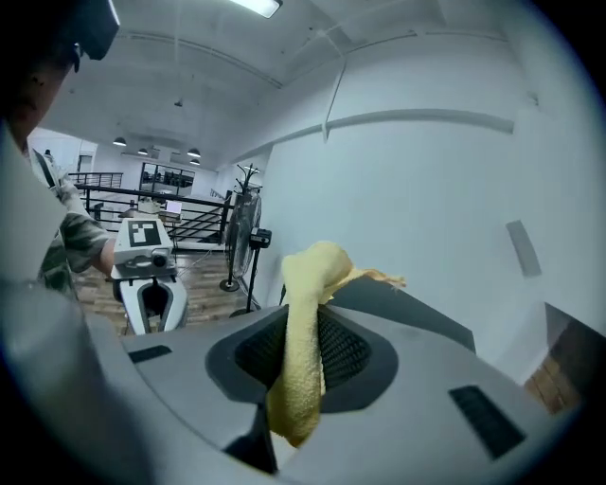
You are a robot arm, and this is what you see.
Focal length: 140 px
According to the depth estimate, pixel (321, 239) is 1.07 meters from the camera.
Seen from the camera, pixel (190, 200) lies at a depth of 2.29 meters.
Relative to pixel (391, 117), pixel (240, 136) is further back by 2.37 meters.
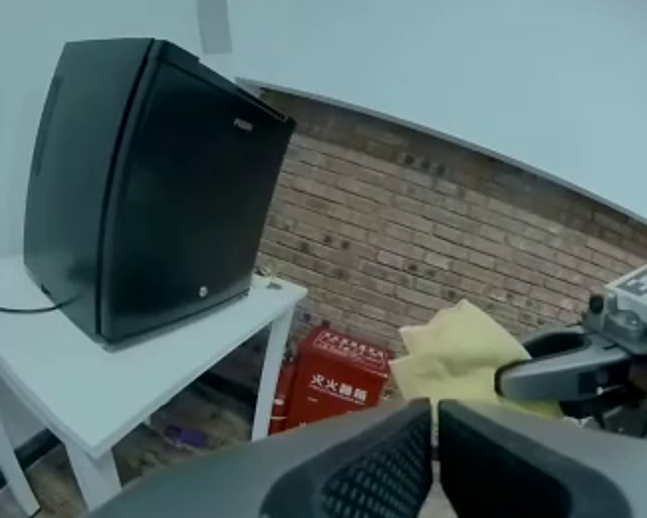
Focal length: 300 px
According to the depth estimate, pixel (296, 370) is 1.22 meters from the camera.
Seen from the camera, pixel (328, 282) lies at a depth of 1.34 meters.
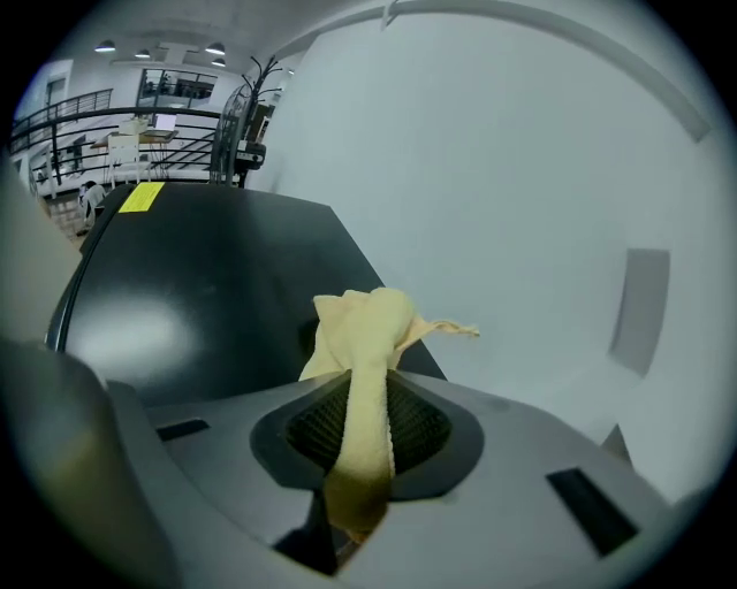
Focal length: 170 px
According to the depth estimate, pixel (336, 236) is 0.32 meters from the camera.
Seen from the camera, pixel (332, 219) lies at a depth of 0.35 meters.
